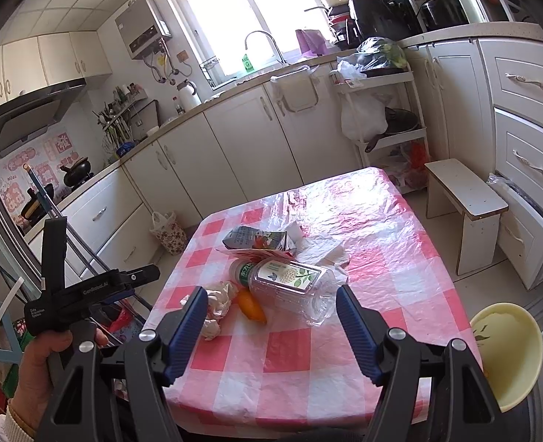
Between pixel (212, 336) and pixel (389, 58), the one more in the foreground is pixel (212, 336).
The camera sees pixel (325, 211) at a depth of 17.5 inches.
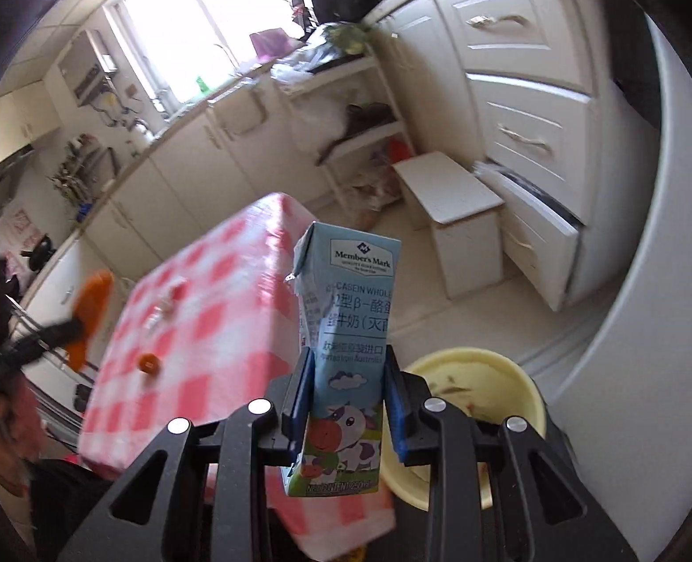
Between pixel (186, 114) and pixel (206, 387), the one more in the foreground is pixel (206, 387).
The camera sees pixel (193, 435) at a depth of 2.4 inches.
